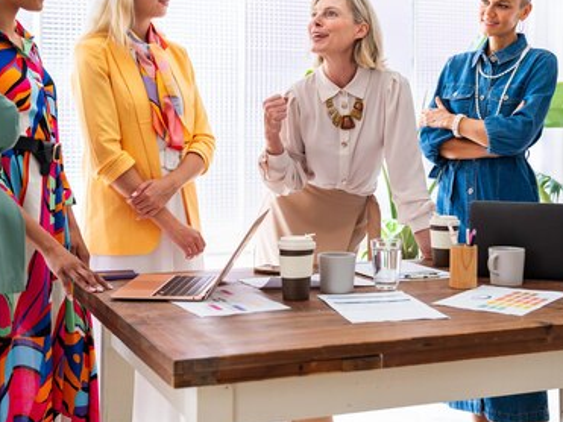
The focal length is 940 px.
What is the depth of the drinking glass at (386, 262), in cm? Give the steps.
Endpoints: (386, 240), (386, 289)
True span ≈ 11.2 cm
Apparent span = 289 − 240 = 49 px
Distance = focal length × true span ÷ apparent span = 940 × 11.2 ÷ 49 = 214.9 cm
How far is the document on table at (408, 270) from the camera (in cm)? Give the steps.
Endpoints: (355, 270), (447, 271)
True span ≈ 22.8 cm
Apparent span = √((447 − 355)² + (271 − 270)²) = 92 px
Distance = focal length × true span ÷ apparent span = 940 × 22.8 ÷ 92 = 233.0 cm
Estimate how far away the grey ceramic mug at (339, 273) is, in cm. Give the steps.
Endpoints: (337, 251), (337, 294)
True span ≈ 9.4 cm
Apparent span = 294 − 251 = 43 px
Distance = focal length × true span ÷ apparent span = 940 × 9.4 ÷ 43 = 205.5 cm
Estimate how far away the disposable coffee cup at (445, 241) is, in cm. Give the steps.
Endpoints: (445, 215), (442, 268)
True span ≈ 13.6 cm
Apparent span = √((445 − 442)² + (268 − 215)²) = 53 px
Distance = focal length × true span ÷ apparent span = 940 × 13.6 ÷ 53 = 241.2 cm
